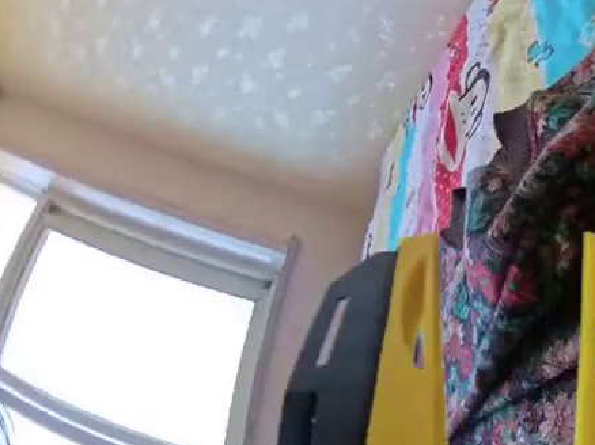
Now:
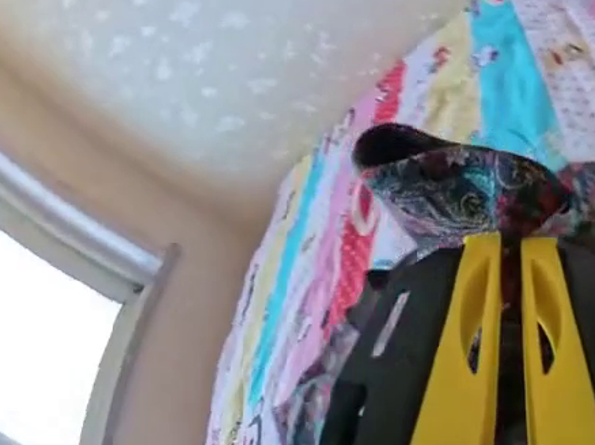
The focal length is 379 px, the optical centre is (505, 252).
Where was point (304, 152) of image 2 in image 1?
[397, 126]
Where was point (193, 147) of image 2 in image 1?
[292, 147]
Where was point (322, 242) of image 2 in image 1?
[420, 191]
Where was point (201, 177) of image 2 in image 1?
[306, 172]
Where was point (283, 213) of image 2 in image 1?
[387, 184]
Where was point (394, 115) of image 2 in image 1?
[464, 63]
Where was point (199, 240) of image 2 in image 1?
[315, 230]
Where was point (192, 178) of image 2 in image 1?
[298, 176]
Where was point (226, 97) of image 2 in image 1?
[310, 93]
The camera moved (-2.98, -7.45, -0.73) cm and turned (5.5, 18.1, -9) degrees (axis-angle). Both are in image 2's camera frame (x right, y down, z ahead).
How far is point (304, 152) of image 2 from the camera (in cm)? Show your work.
Same point in image 1: (397, 126)
Lens distortion: too large to triangulate
Depth by eye ~ 109.3 cm
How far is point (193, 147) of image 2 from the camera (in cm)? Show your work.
Same point in image 1: (292, 147)
Lens distortion: too large to triangulate
Depth by eye ~ 100.3 cm
